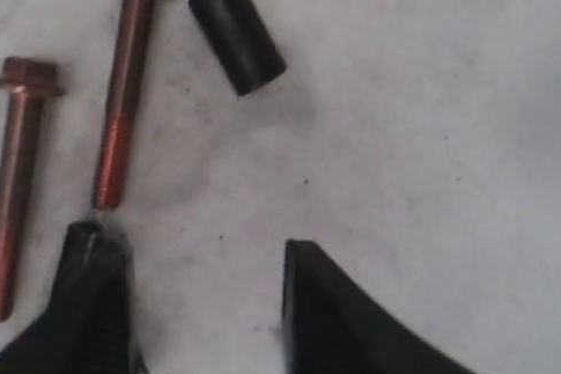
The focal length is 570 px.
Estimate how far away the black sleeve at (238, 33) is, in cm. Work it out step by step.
Real size ≈ 1.7 cm
Edges: (212, 48), (261, 21)
Size in the image = √((261 - 212)² + (48 - 21)²) = 56 px
Distance from the camera = focal length · real size / size in the image = 570 · 1.7 / 56 = 17.3 cm
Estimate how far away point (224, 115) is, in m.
0.178
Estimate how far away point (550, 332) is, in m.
0.207
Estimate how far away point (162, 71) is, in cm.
17.3
